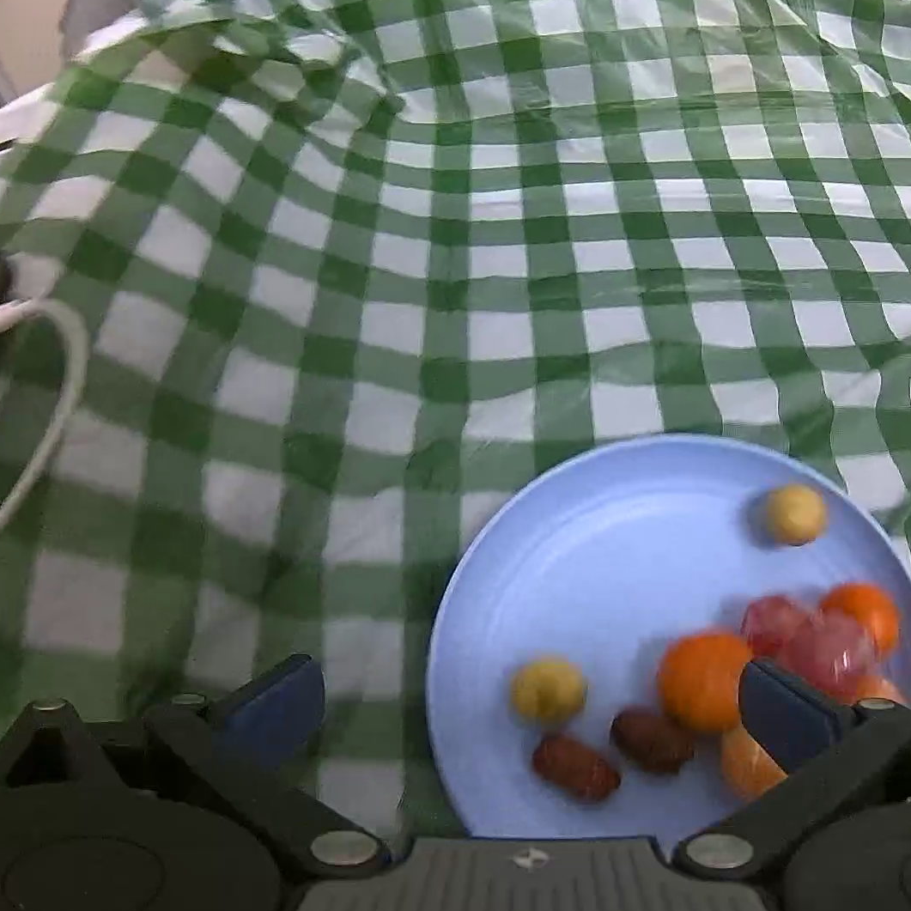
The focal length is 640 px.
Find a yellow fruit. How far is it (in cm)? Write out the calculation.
Pixel: (547, 687)
Edges: (510, 691), (586, 691)
Span in pixels = 586 − 510 = 76 px
Actual span ≈ 2.7 cm
Distance = focal length × actual span ÷ span in pixels = 640 × 2.7 ÷ 76 = 22.7 cm
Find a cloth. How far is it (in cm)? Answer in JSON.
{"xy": [404, 222], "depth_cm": 36.7}
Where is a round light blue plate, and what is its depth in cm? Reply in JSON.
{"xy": [633, 548], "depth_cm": 26.2}
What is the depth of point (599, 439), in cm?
29.7
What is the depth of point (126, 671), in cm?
16.4
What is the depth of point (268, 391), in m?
0.266
